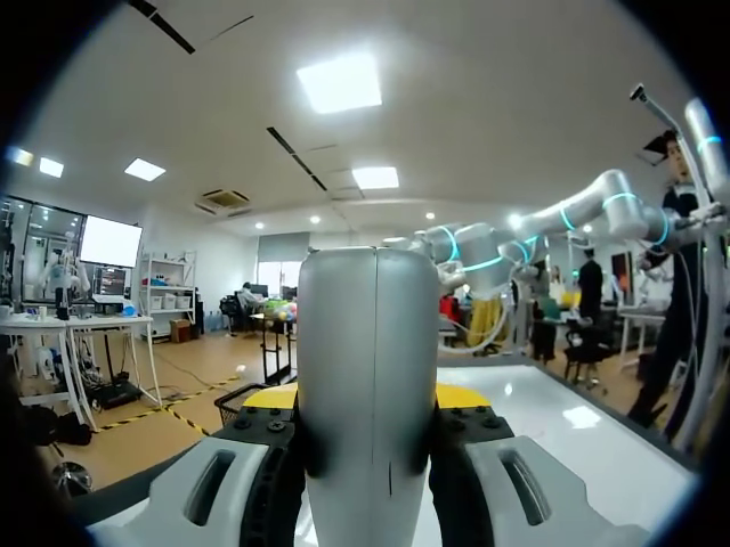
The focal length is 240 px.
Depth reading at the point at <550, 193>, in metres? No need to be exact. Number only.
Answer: 2.9
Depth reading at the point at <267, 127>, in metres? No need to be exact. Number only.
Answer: 1.9
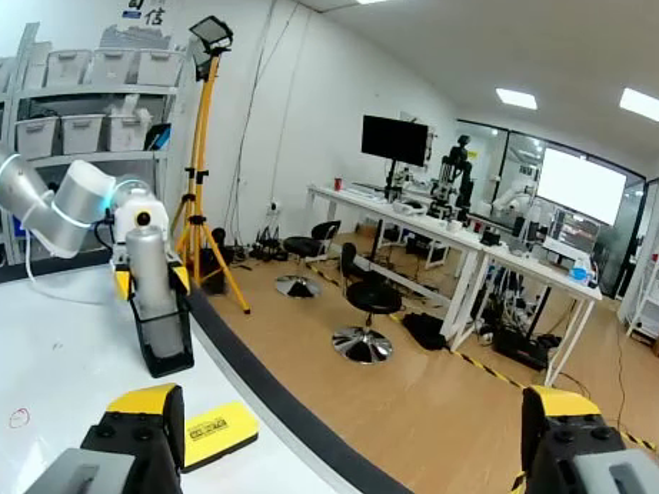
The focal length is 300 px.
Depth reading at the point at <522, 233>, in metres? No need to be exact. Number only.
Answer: 2.3
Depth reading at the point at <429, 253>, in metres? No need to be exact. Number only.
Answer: 3.3
